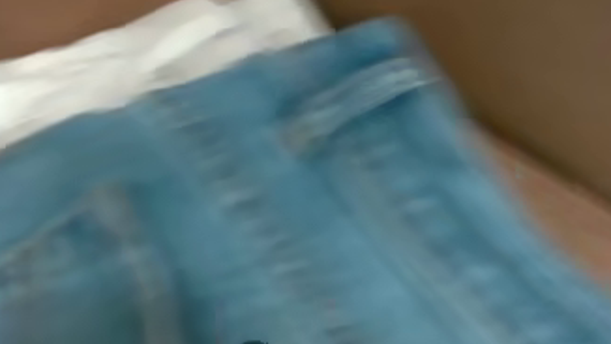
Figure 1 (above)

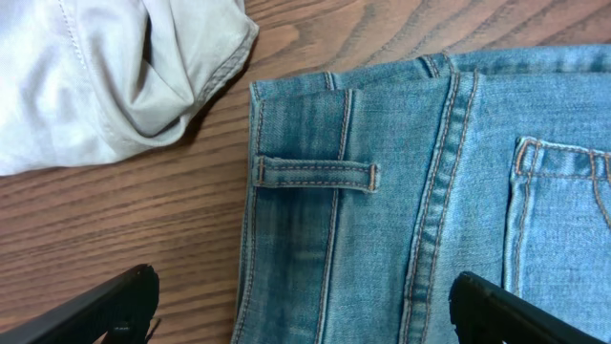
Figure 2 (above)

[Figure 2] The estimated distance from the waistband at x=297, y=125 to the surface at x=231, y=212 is 2.6in.
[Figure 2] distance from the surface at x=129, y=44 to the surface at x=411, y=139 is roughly 4.7in
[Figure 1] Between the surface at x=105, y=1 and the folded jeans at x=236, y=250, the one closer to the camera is the folded jeans at x=236, y=250.
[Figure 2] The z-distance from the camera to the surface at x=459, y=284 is 3.6in.
